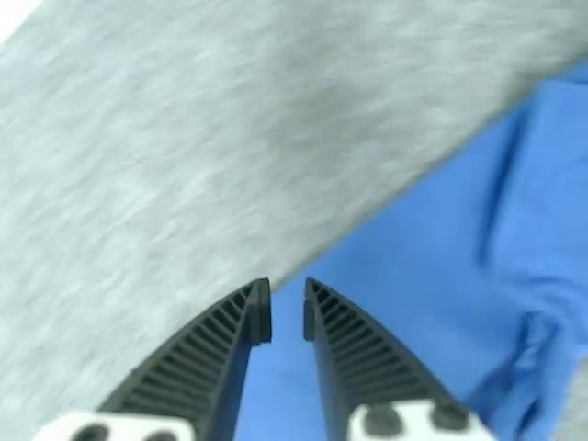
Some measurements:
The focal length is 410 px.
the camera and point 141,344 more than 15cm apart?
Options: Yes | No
Yes
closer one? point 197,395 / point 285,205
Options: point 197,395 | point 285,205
point 197,395
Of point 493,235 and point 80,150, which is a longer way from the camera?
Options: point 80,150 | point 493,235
point 80,150
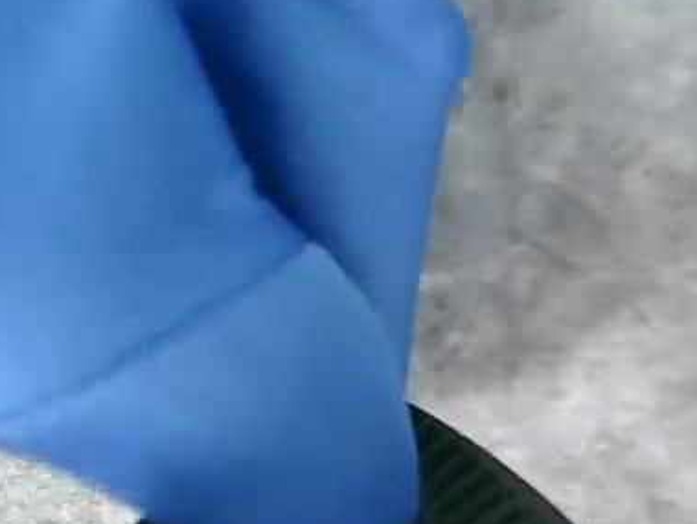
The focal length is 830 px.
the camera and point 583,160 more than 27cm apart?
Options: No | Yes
No
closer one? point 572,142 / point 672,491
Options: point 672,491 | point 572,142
point 572,142
